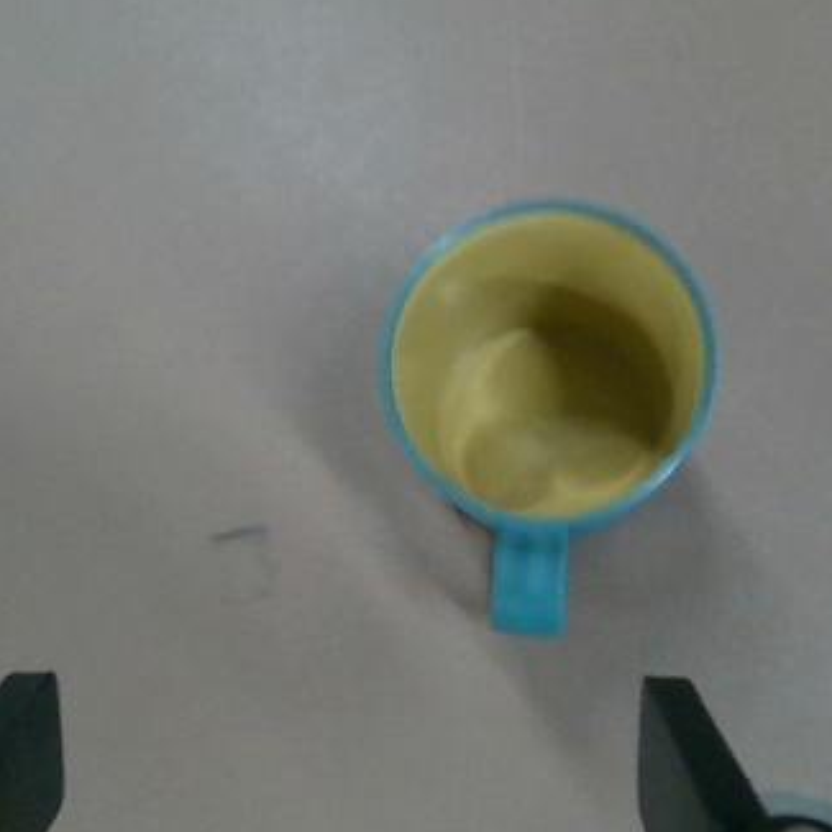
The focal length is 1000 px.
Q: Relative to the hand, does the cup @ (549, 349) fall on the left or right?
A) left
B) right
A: B
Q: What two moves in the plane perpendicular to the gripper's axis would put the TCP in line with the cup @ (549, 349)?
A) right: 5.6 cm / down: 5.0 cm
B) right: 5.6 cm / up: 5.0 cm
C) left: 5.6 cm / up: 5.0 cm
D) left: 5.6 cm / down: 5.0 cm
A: B
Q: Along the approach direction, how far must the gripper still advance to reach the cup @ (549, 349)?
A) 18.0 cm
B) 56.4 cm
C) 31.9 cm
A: A
